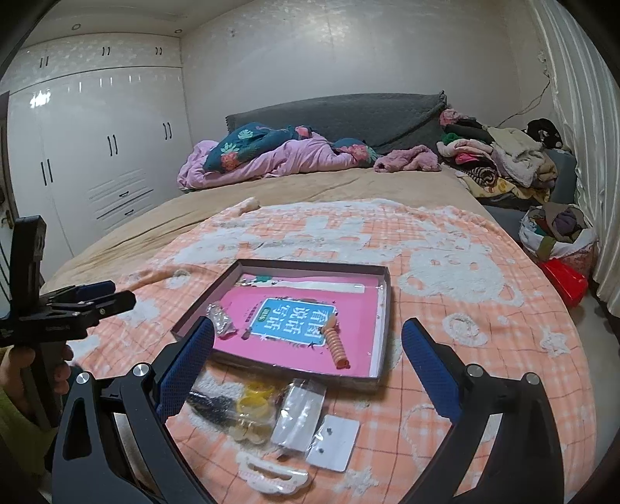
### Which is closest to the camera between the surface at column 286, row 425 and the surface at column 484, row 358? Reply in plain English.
For the surface at column 286, row 425 versus the surface at column 484, row 358, closer to the camera is the surface at column 286, row 425.

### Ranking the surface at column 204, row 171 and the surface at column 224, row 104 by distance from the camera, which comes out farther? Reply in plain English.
From the camera's viewpoint, the farther of the surface at column 204, row 171 and the surface at column 224, row 104 is the surface at column 224, row 104.

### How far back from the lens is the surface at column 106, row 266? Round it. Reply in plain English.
Along the camera's viewing axis, the surface at column 106, row 266 is 0.66m out.

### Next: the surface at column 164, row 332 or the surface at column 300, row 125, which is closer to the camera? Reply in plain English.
Looking at the surface at column 164, row 332 and the surface at column 300, row 125, what sits nearer the lens is the surface at column 164, row 332.

